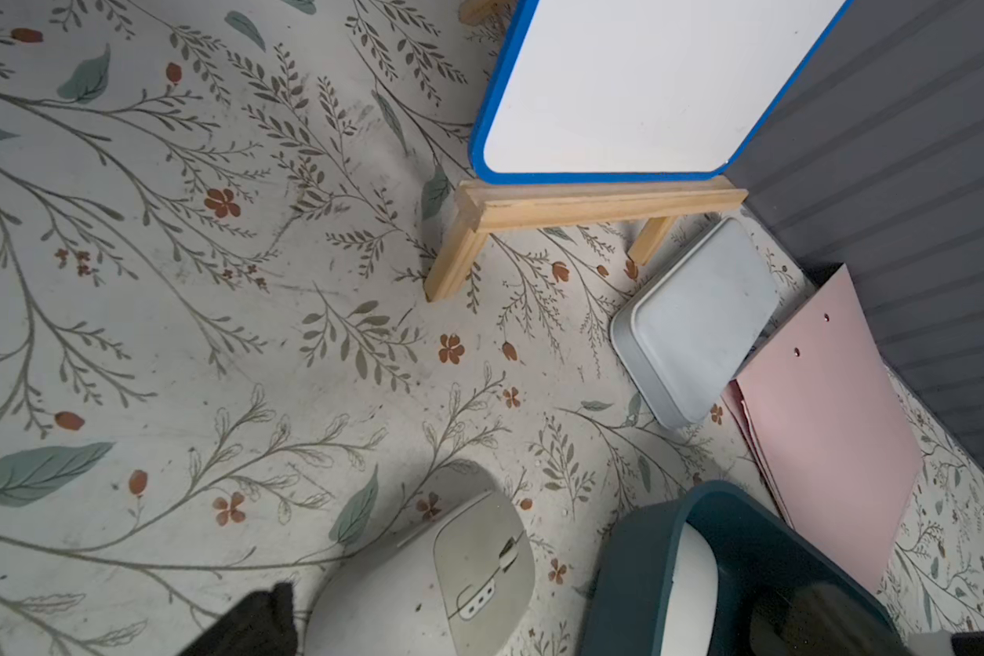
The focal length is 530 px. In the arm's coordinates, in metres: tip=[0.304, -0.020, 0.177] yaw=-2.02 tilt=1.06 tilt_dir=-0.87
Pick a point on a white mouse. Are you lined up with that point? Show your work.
White mouse: pixel (418, 612)
Where the gripper would land if lowered straight down: (301, 602)
Gap right in the image ≈ 0.036 m
Gap up in the image ≈ -0.004 m
Image right, in the arm's axes = (cos(yaw), sin(yaw)) = (cos(-2.02), sin(-2.02)) = (-0.434, -0.901)
Image up, in the arm's axes = (-sin(yaw), cos(yaw)) = (0.901, -0.434)
Move = gap right × image right + gap up × image up = 0.036 × (-0.434, -0.901) + (-0.004) × (0.901, -0.434) = (-0.019, -0.031) m
New position = tip + move = (0.304, -0.020) + (-0.019, -0.031) = (0.285, -0.051) m
Distance to move = √((-0.019)² + (-0.031)²) = 0.036 m
Lined up (within 0.02 m)? 0.036 ≥ 0.02, so no
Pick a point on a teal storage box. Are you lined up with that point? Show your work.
Teal storage box: pixel (763, 553)
Where the gripper would land if lowered straight down: (301, 602)
Gap right in the image ≈ 0.272 m
Gap up in the image ≈ 0.023 m
Image right, in the arm's axes = (cos(yaw), sin(yaw)) = (cos(-2.02), sin(-2.02)) = (-0.434, -0.901)
Image up, in the arm's axes = (-sin(yaw), cos(yaw)) = (0.901, -0.434)
Move = gap right × image right + gap up × image up = 0.272 × (-0.434, -0.901) + 0.023 × (0.901, -0.434) = (-0.097, -0.255) m
New position = tip + move = (0.304, -0.020) + (-0.097, -0.255) = (0.207, -0.275) m
Distance to move = √((-0.097)² + (-0.255)²) = 0.273 m
Lined up (within 0.02 m)? 0.273 ≥ 0.02, so no
